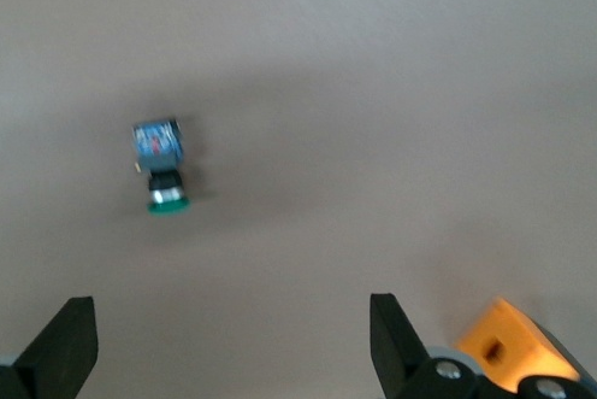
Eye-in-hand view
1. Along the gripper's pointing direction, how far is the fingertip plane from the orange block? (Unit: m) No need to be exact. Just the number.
0.20
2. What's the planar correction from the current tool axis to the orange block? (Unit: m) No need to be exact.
right by 0.21 / down by 0.14
